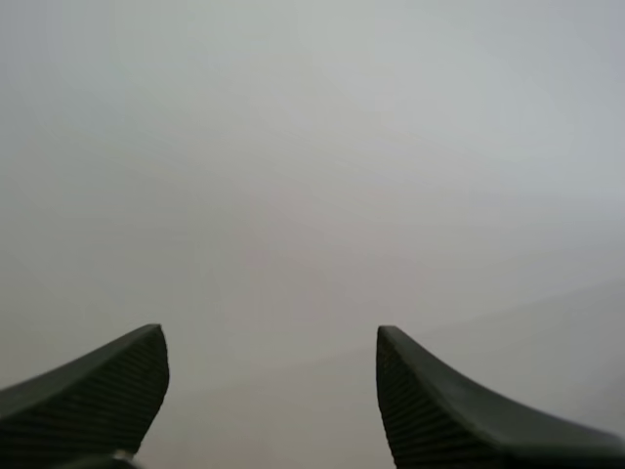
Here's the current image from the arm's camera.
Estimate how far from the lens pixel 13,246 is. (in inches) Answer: 15.0 in
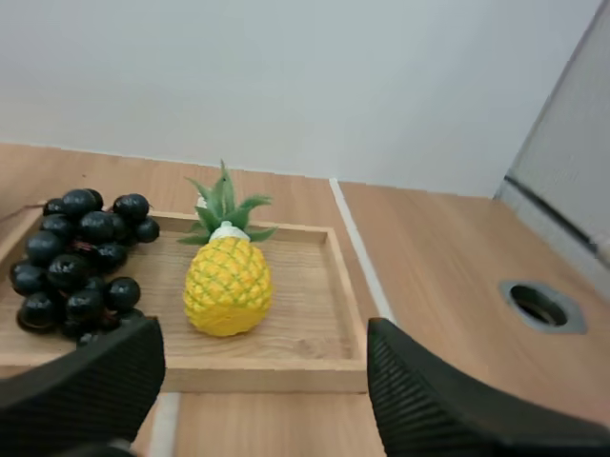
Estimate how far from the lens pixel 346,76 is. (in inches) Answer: 16.9 in
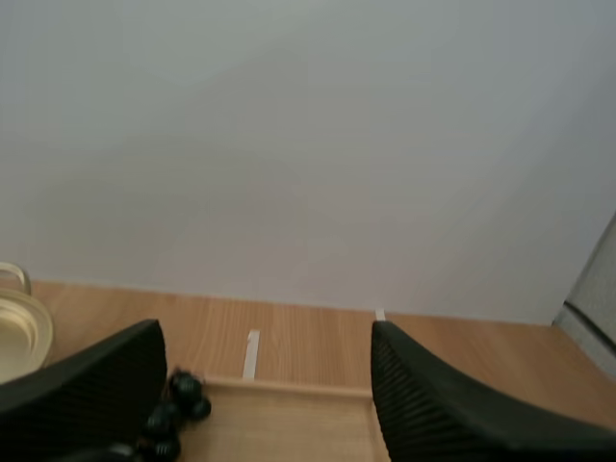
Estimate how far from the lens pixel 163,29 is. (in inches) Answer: 13.5 in
